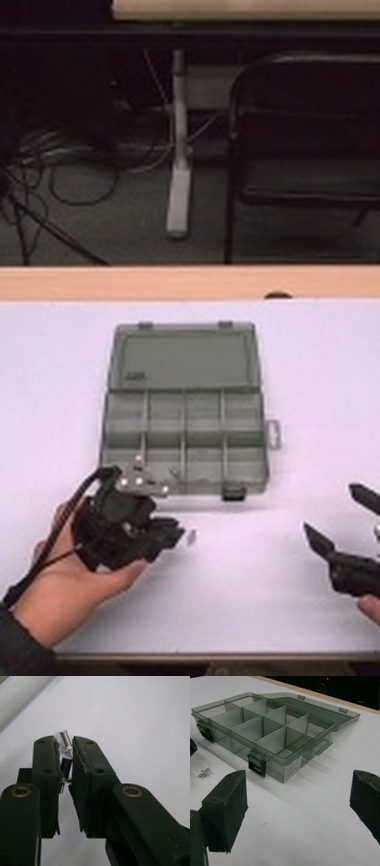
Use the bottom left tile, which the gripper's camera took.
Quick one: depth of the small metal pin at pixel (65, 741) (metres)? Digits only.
0.135

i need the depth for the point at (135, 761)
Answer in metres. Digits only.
0.149

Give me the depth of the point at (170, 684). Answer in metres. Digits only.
0.175

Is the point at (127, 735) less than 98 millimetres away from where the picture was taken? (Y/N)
N

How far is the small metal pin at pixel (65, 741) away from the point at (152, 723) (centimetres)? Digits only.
6.1

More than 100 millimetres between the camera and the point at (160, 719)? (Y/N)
Y

